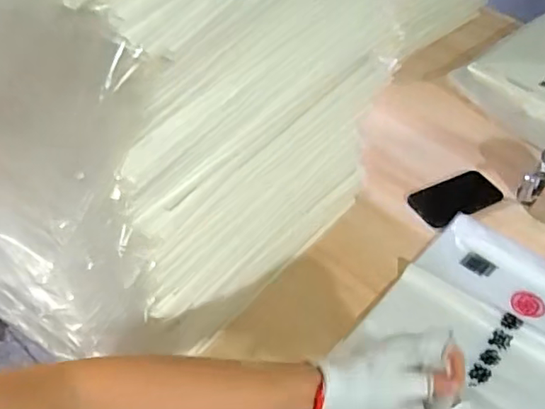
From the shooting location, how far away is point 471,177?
89.3 centimetres

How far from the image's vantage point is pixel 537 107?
0.981m

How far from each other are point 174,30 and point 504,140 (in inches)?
30.37

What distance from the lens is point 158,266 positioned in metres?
0.468

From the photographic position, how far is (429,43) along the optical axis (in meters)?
1.196

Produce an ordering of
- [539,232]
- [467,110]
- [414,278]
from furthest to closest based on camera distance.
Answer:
[467,110], [539,232], [414,278]

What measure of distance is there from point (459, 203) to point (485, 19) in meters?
0.664

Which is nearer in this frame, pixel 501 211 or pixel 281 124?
pixel 281 124

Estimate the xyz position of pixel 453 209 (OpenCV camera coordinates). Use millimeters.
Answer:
(279, 8, 837)

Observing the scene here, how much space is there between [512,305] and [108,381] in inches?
20.98

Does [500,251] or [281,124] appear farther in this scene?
[500,251]

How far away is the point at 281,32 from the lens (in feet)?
1.503

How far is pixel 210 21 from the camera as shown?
36.4 cm

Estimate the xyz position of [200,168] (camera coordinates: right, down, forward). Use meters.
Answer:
(-0.055, -0.028, 0.448)

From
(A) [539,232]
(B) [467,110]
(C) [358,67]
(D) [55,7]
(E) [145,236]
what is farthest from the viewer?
(B) [467,110]

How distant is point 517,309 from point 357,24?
418 mm

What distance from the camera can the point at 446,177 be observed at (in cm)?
90.3

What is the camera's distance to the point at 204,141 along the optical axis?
43.3 centimetres

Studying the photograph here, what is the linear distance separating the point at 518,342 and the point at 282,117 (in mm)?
412

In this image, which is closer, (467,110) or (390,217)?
(390,217)

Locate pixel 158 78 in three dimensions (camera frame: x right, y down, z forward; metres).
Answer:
(-0.066, -0.072, 0.342)

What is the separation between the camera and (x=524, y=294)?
0.717m

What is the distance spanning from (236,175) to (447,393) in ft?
0.882
